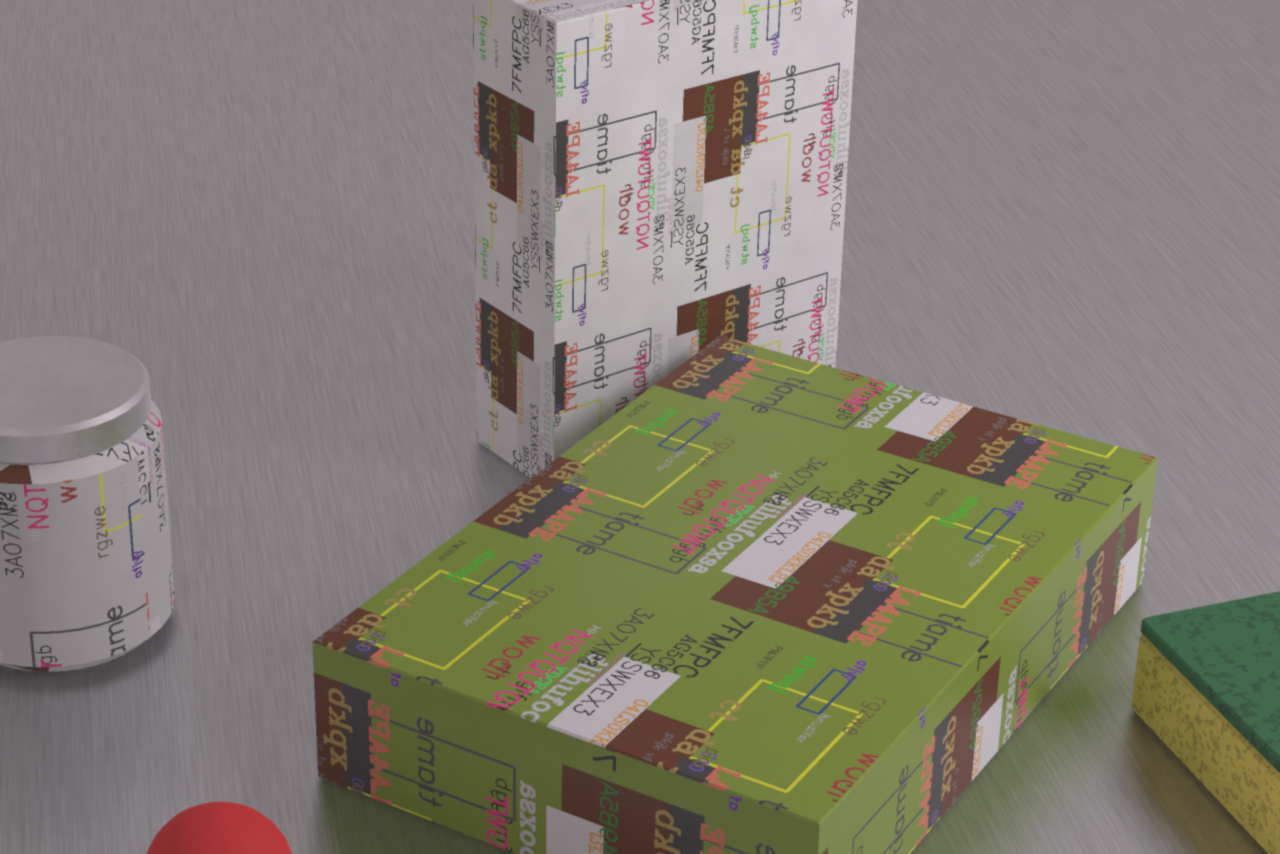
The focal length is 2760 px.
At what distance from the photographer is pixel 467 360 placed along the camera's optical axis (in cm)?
129.5

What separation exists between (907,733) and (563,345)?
0.949 ft

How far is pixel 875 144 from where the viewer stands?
154.1cm

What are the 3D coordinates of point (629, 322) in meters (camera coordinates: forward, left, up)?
(1.170, 0.004, 0.044)

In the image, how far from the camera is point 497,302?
3.860ft

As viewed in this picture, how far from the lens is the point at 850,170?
1.51 metres

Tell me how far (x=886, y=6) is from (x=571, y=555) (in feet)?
2.65

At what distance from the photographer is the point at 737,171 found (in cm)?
117.4

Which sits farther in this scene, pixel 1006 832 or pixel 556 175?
pixel 556 175

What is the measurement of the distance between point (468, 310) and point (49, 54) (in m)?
0.43

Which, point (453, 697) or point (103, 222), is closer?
point (453, 697)

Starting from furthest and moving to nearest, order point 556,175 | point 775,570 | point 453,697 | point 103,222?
point 103,222, point 556,175, point 775,570, point 453,697

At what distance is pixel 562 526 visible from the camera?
3.418ft

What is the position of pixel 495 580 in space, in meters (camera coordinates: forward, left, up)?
(1.006, 0.053, -0.056)

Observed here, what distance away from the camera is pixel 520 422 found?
3.899 feet

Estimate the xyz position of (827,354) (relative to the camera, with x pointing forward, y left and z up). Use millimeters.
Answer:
(1253, -85, 33)

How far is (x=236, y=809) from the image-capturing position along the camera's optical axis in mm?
897

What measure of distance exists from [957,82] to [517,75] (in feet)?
1.87

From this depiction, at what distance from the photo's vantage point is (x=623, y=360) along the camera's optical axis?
1176mm

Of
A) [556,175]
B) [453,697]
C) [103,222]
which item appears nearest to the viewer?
[453,697]

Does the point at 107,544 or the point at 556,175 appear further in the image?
the point at 556,175

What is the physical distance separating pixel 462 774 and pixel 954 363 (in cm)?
43.2

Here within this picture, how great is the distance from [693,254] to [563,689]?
0.948ft
